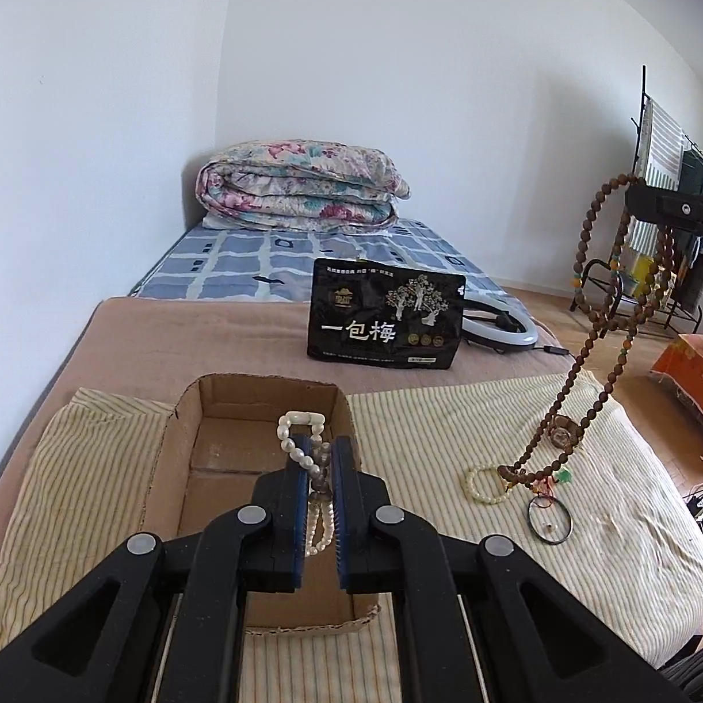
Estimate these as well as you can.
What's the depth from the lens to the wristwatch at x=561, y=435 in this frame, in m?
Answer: Looks like 0.409 m.
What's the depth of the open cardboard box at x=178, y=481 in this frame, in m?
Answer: Looks like 0.304 m.
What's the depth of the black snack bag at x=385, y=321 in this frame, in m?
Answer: Looks like 0.520 m.
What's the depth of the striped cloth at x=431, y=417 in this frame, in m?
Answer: Looks like 0.448 m.
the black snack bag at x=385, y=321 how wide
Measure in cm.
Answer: Approximately 15.2 cm.
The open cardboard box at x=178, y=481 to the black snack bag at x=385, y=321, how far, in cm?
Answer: It's about 36.0 cm.
